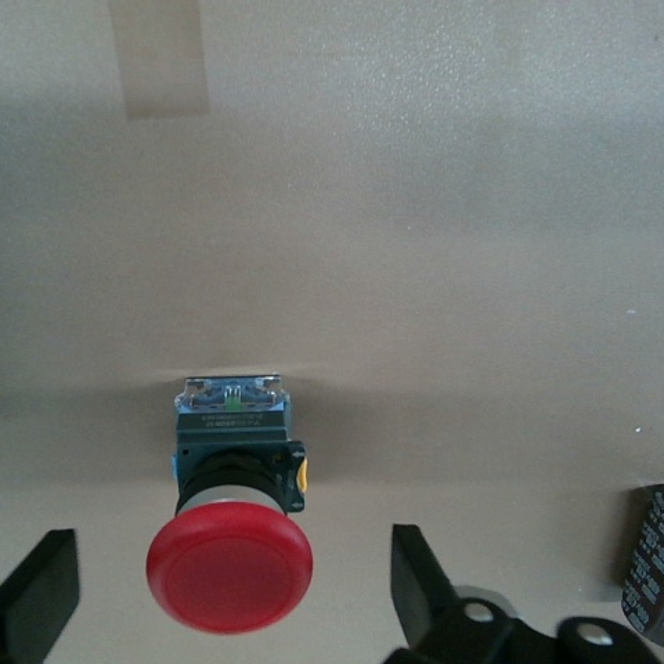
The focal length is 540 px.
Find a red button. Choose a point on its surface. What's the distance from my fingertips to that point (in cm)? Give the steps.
Where the fingertips would meet: pixel (237, 540), depth ≈ 16.4 cm
Red button: pixel (228, 563), depth ≈ 13.0 cm
Forward = object depth - fingertip depth = 13.0 - 16.4 = -3.4 cm
Right of the fingertips ≈ 0.0 cm
Down from the fingertips ≈ -0.7 cm
Total distance = √(forward² + right² + down²) = √((-3.4)² + 0.0² + (-0.7)²) = 3.5 cm
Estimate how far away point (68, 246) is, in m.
0.17
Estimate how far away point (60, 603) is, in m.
0.14
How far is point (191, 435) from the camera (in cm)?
16.5
